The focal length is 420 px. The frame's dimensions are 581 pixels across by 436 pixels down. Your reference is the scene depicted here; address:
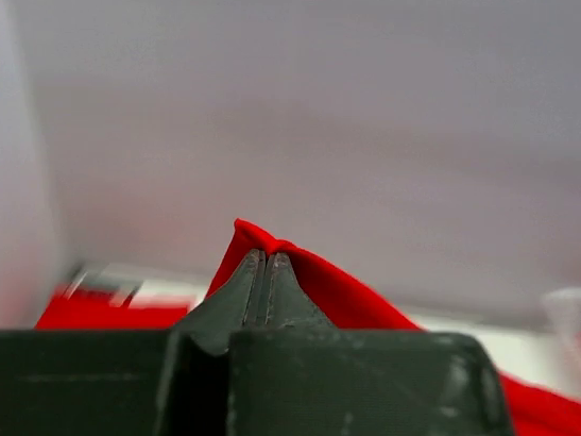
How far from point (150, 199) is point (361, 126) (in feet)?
1.239

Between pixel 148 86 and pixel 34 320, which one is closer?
pixel 148 86

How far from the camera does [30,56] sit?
56.6 centimetres

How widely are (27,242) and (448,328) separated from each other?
2.461 feet

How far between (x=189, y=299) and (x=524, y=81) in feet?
2.089

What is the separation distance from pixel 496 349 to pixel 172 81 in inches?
28.47

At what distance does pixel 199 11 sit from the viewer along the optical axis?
0.525 meters

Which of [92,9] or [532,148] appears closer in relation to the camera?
[92,9]

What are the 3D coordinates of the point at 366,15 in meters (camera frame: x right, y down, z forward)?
(0.096, -0.254, 0.519)

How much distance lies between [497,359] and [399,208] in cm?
33.3

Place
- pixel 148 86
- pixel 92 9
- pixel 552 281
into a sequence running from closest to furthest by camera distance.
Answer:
pixel 92 9, pixel 148 86, pixel 552 281

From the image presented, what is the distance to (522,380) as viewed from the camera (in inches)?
27.94

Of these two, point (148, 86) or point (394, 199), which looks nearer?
point (148, 86)

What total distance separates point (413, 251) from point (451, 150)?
209 mm

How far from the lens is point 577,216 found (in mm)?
691

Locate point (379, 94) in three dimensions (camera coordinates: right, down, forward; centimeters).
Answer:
(12.4, -17.3, 58.1)

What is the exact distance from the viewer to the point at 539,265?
76.2cm

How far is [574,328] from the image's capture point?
760 mm

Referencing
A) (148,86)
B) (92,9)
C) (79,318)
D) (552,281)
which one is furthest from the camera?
(552,281)

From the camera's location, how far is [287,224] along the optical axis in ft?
2.422

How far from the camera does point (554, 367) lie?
2.477ft

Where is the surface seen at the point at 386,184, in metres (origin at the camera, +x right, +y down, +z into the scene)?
(0.154, -0.054, 0.672)

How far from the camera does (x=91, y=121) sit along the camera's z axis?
0.627 metres
